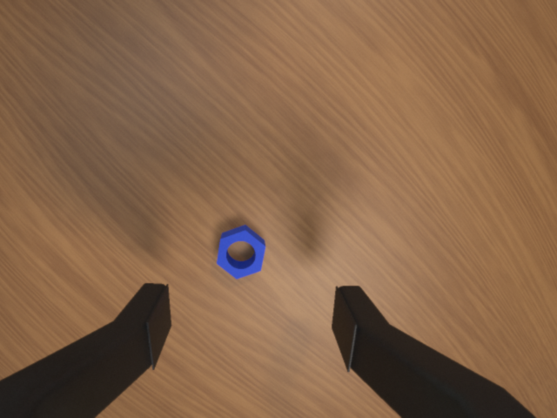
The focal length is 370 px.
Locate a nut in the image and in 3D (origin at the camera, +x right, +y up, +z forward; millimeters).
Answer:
[237,265], at (-18, -25, 161)

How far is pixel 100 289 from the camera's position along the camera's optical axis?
0.165 metres

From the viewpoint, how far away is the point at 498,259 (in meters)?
0.180

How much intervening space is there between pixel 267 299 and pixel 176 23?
0.132m

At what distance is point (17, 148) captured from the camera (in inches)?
5.80

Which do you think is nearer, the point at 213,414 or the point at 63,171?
the point at 63,171

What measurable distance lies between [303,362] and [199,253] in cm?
7.8

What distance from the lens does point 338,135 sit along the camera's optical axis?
0.160 metres

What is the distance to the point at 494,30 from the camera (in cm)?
15.5

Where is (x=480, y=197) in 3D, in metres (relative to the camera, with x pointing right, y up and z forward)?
(0.103, 0.006, 0.172)

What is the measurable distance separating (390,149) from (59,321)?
186mm

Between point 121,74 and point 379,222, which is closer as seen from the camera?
point 121,74

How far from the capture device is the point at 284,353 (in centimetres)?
17.9

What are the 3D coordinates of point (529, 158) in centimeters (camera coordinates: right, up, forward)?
(13.7, 2.7, 17.0)

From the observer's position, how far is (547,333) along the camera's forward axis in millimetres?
196

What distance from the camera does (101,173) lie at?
15.4cm

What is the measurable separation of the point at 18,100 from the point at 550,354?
0.356 metres
